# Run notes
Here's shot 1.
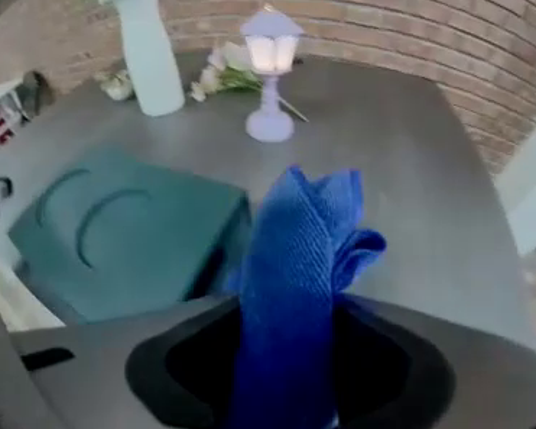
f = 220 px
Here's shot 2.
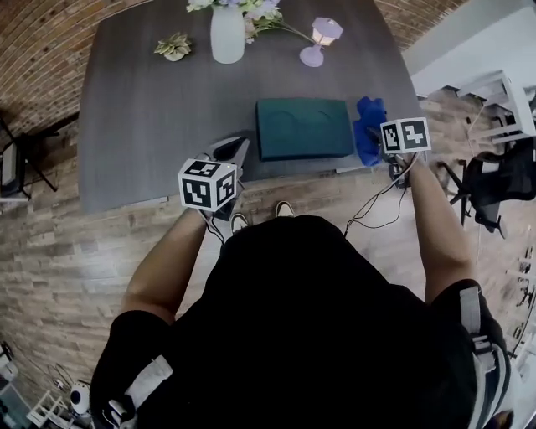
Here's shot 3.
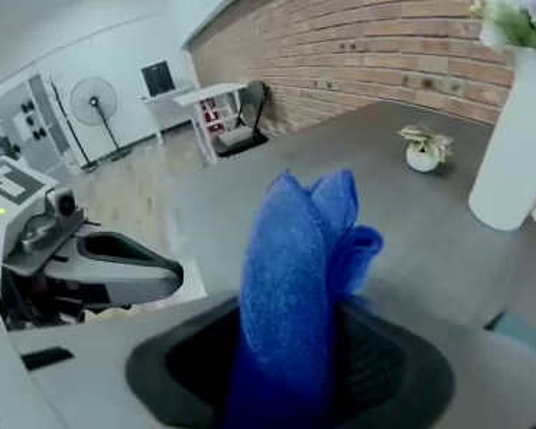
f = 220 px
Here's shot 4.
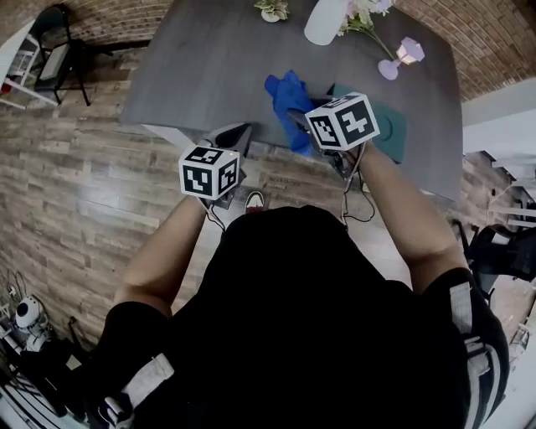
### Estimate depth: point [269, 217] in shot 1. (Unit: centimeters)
The scene depth at point [269, 217] in shot 1 is 9.8cm.

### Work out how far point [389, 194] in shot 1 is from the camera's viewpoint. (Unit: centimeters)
The depth of point [389, 194] in shot 1 is 26.4cm.

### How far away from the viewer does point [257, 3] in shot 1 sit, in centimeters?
From where the picture was taken, point [257, 3] in shot 1 is about 48.3cm away.

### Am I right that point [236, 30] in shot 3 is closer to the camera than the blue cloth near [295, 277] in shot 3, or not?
No

